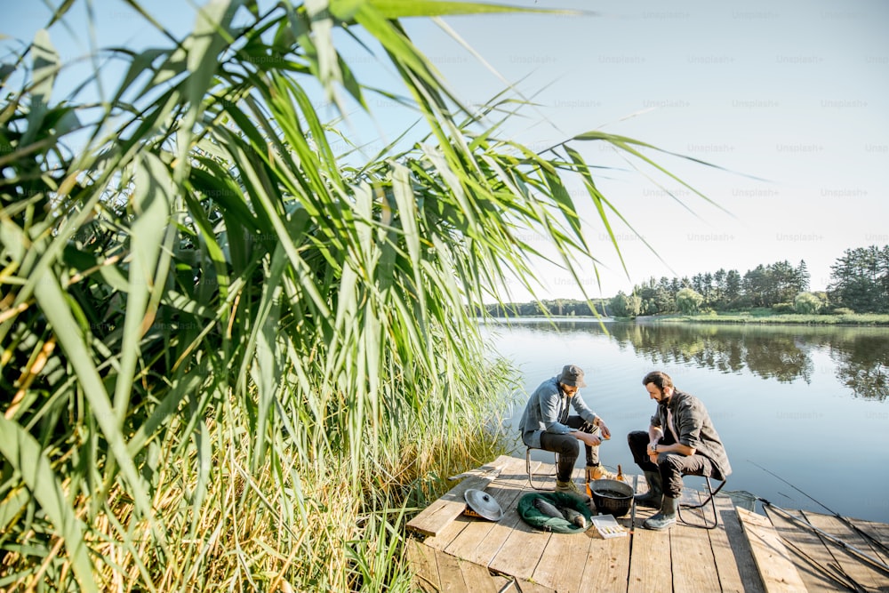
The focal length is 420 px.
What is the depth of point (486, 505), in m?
3.229
